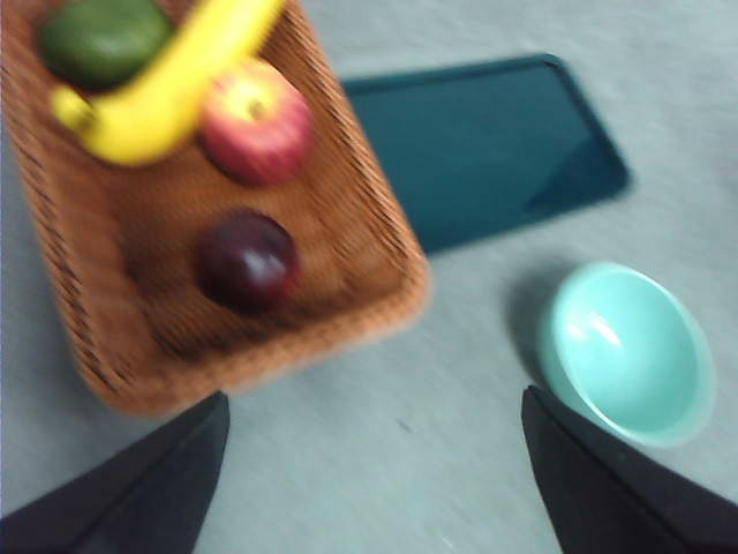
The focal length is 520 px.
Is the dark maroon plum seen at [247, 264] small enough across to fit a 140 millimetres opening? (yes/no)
yes
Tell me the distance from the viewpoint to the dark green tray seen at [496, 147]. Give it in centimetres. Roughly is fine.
It's roughly 46 centimetres from the lens.
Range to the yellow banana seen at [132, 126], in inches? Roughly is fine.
Maybe 12 inches.
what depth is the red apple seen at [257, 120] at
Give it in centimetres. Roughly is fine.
Approximately 32 centimetres.
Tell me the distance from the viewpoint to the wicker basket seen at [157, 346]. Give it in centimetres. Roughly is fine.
About 31 centimetres from the camera.
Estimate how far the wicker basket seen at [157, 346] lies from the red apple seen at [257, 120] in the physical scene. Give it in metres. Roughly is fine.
The distance is about 0.15 metres.
